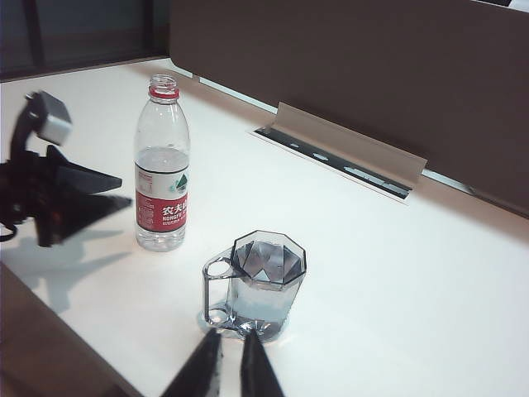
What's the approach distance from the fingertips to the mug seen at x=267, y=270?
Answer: 0.254 m
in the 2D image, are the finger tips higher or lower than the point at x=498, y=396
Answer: higher
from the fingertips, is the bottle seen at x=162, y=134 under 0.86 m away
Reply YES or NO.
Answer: YES
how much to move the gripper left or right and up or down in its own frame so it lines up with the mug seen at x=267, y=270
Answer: right 0.002 m, down 0.209 m
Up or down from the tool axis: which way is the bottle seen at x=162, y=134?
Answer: down
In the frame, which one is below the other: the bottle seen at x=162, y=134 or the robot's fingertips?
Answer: the robot's fingertips
